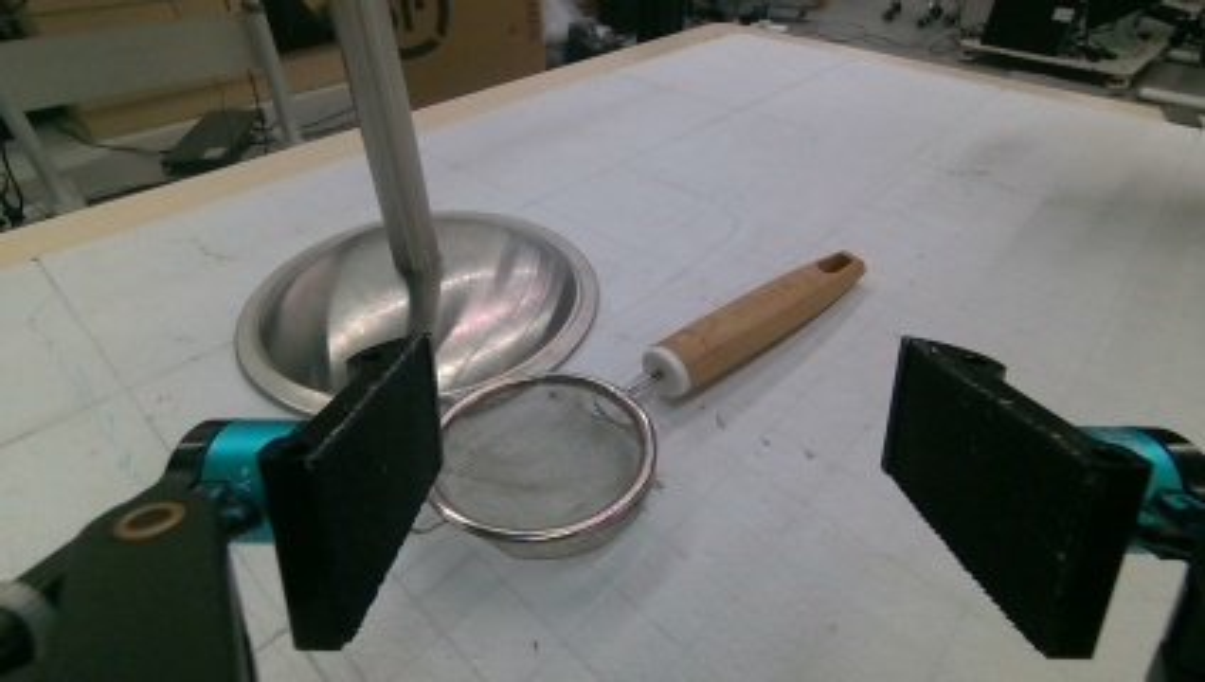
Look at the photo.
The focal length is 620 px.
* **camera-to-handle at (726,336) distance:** 22.3 centimetres
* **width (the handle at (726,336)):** 2.2 centimetres
